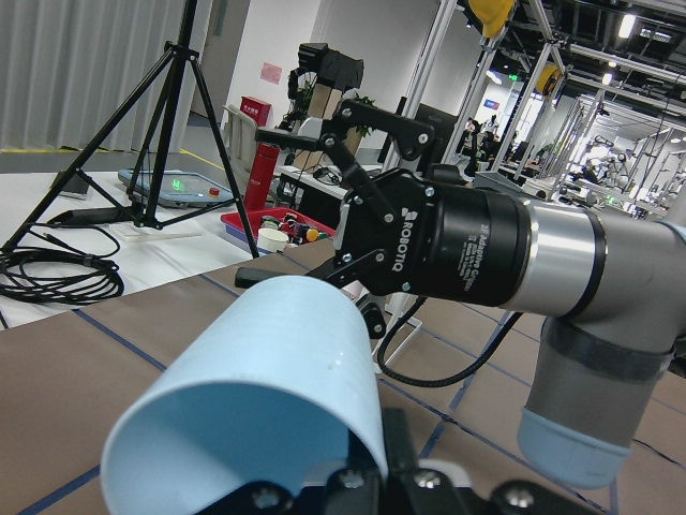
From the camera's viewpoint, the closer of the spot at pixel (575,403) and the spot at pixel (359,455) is the spot at pixel (359,455).
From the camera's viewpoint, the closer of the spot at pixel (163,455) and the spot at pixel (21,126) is the spot at pixel (163,455).
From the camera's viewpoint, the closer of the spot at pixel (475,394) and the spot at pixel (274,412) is the spot at pixel (274,412).
